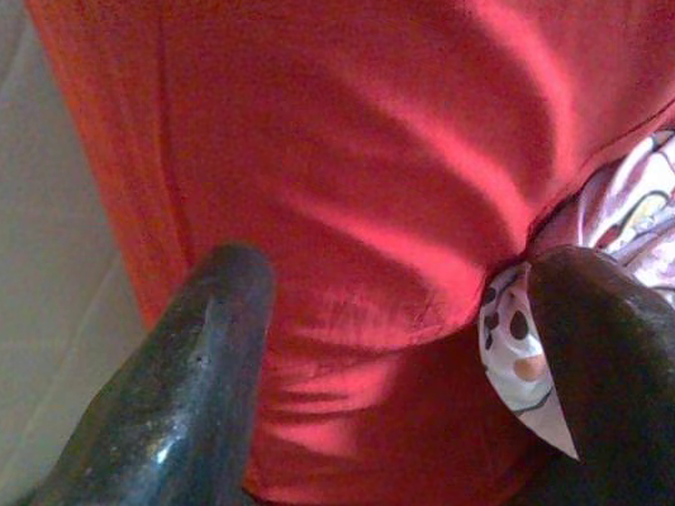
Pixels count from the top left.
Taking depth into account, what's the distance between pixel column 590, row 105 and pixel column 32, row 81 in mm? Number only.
291
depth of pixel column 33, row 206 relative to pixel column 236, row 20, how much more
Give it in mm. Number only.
190
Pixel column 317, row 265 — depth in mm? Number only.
238
